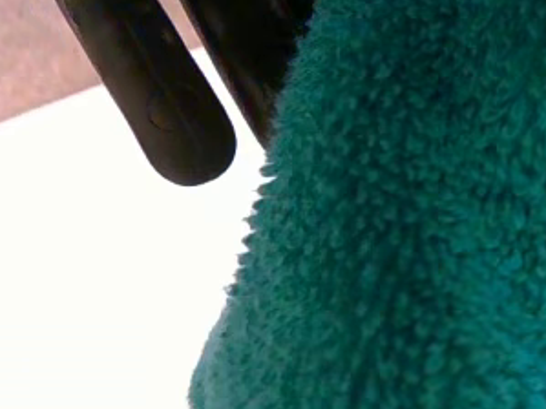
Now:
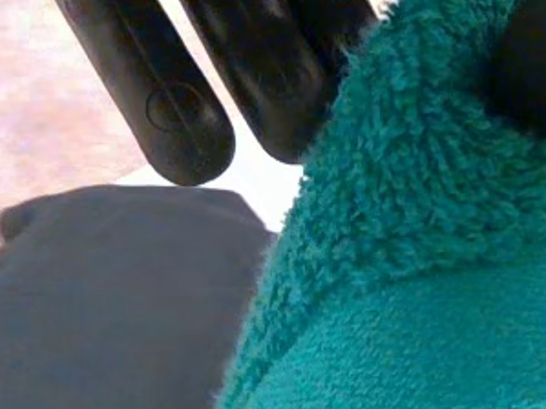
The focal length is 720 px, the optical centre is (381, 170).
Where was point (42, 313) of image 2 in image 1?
out of view
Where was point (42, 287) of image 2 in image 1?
out of view
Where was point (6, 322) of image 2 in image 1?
out of view
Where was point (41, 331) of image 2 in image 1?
out of view
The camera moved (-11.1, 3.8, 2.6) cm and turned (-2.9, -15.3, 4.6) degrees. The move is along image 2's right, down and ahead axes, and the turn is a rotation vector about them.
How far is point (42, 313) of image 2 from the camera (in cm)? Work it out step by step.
In image 1: out of view, so can't triangulate
Estimated depth ≈ 33.8 cm
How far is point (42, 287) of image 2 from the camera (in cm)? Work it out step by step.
In image 1: out of view, so can't triangulate
Estimated depth ≈ 35.5 cm
